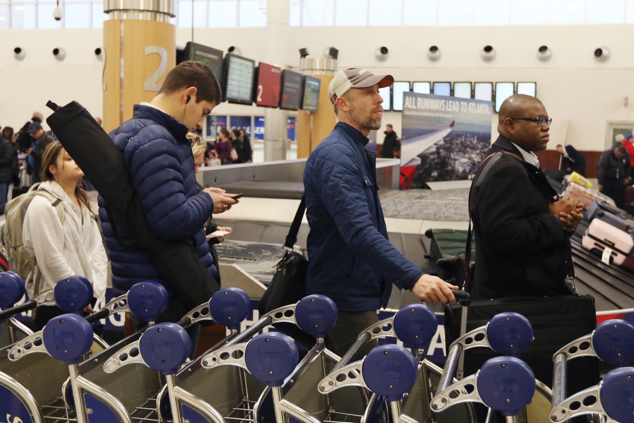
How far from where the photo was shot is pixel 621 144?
41.8 ft

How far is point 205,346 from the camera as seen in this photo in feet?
8.25

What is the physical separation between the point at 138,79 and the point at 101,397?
4.72 m

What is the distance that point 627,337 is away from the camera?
1639 millimetres

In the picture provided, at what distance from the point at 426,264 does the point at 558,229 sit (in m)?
2.58

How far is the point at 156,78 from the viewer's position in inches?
234

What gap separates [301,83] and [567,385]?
37.8 feet

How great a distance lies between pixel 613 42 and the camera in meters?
17.8

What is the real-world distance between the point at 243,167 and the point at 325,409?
19.6 ft

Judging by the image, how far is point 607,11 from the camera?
18031mm

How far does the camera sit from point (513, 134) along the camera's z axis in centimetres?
235

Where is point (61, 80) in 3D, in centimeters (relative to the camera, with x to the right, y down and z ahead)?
(-838, -428, 2134)

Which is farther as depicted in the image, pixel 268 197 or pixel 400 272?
pixel 268 197

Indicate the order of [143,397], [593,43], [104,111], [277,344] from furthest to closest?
[593,43]
[104,111]
[143,397]
[277,344]

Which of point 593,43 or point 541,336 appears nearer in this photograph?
point 541,336

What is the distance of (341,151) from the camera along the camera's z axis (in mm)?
2186

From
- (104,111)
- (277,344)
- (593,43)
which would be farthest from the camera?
(593,43)

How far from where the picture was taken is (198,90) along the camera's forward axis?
2.08 metres

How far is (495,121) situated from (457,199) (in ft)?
37.6

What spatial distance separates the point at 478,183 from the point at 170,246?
1.08m

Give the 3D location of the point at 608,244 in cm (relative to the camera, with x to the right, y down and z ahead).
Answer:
(231, 26, 516)

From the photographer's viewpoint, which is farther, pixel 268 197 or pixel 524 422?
pixel 268 197

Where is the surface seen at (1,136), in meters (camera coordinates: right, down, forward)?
(-4.57, -1.08, 9.42)
